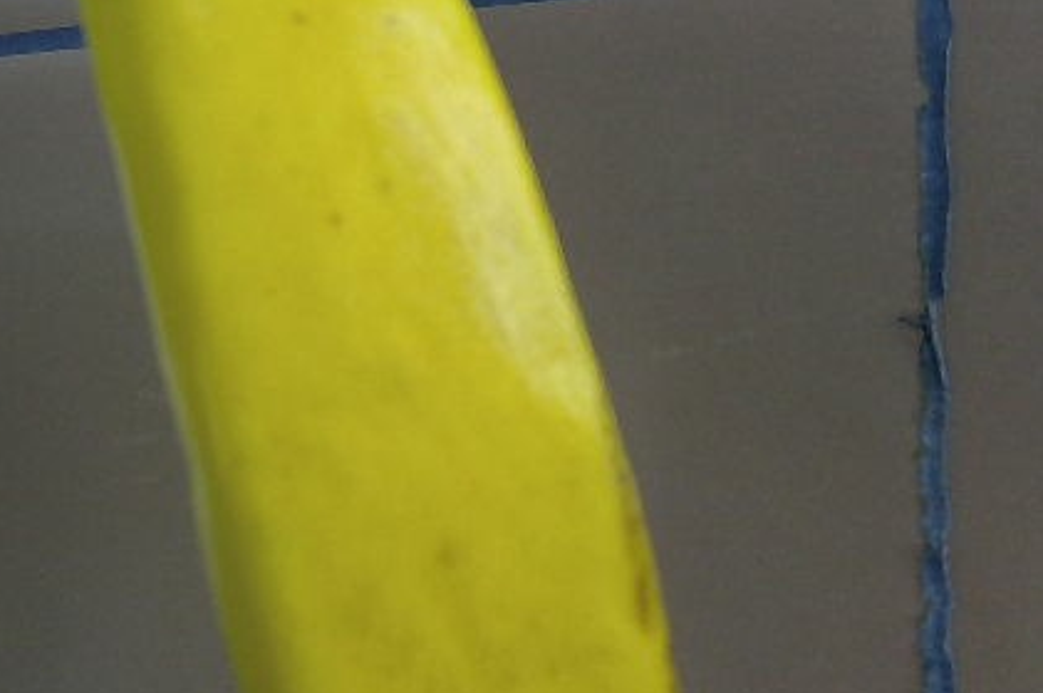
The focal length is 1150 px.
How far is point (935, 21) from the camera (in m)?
0.33
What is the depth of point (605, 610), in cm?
12.1
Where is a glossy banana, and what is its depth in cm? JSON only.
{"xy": [432, 565], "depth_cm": 11.7}
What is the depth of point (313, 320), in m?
0.12
